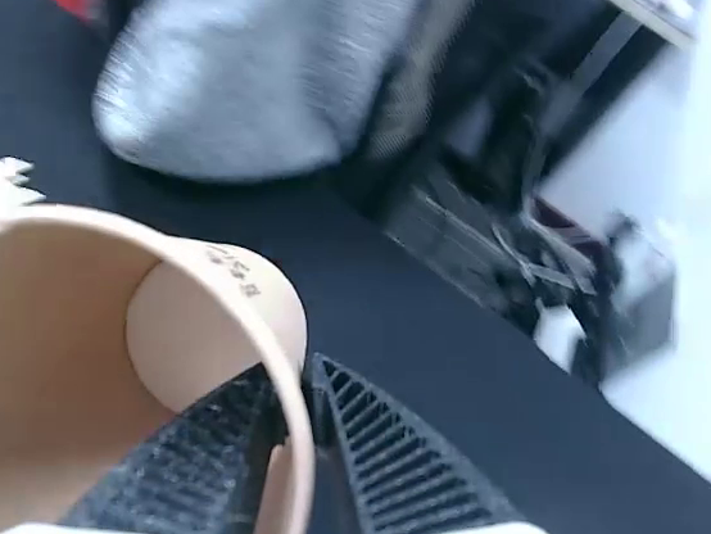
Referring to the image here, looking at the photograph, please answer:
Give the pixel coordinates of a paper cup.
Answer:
(62, 357)

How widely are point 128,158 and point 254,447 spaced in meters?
0.374

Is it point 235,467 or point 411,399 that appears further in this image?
point 411,399

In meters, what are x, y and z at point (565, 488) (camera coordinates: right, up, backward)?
(0.157, -0.166, -0.433)

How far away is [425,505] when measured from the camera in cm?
8.7

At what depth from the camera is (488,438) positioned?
0.430m

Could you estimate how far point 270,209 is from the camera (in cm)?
46.5

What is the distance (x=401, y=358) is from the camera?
439 millimetres

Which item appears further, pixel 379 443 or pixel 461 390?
pixel 461 390

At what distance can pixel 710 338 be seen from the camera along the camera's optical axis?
901 mm

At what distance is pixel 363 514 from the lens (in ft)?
0.279

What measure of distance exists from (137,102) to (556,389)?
0.391m

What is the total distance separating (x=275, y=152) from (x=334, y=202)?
0.065 metres

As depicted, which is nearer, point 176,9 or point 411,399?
point 176,9

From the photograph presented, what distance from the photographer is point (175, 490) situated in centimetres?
8.7

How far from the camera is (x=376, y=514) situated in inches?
3.39

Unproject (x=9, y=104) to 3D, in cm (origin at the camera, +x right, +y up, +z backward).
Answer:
(-25.2, 11.8, -42.4)
